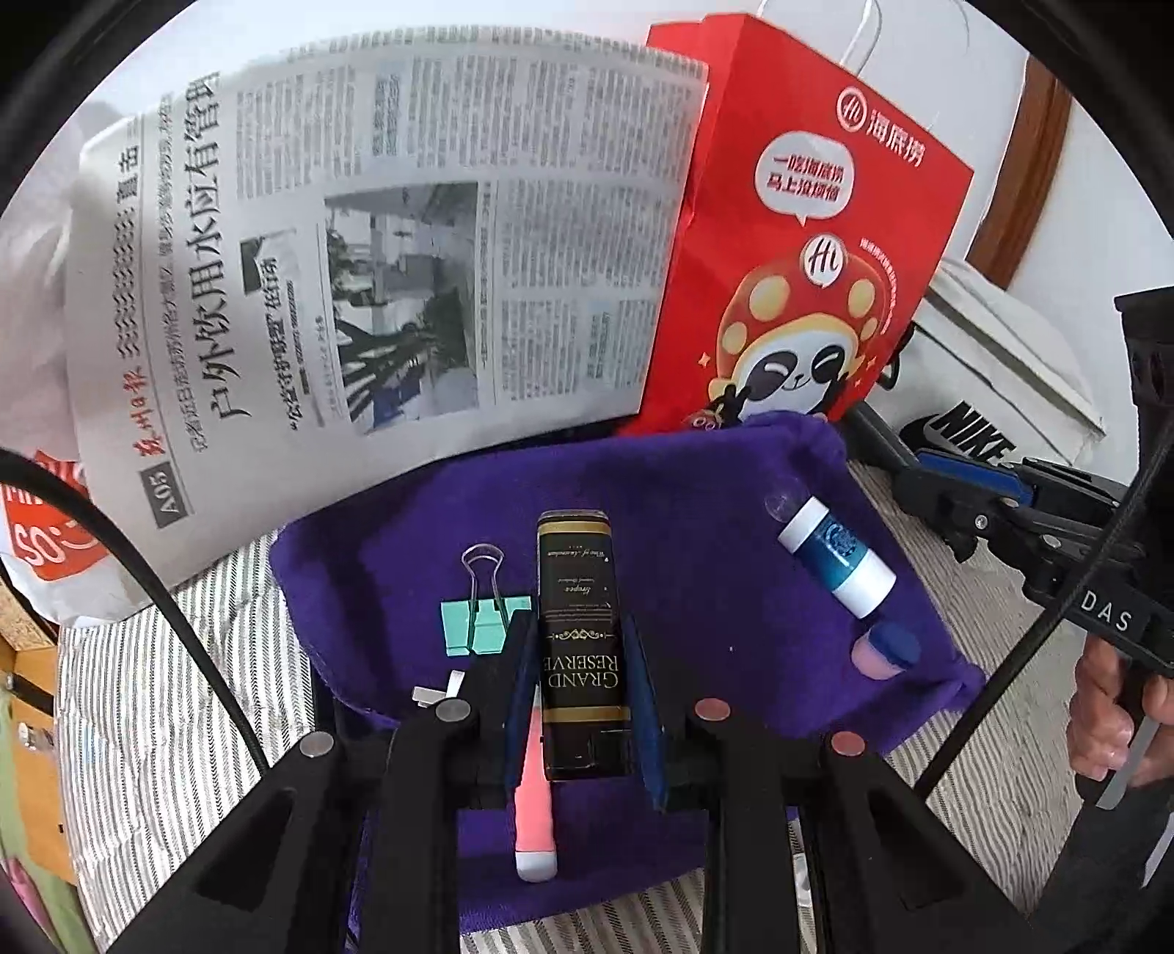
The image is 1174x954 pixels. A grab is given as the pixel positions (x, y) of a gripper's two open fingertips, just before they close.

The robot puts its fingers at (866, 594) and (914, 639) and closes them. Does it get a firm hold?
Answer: No

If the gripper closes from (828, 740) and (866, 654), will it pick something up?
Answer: No

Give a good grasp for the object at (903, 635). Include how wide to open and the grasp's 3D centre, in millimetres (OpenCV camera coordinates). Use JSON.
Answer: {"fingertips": [[849, 634], [900, 679]], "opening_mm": 48, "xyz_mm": [172, 86, 210]}

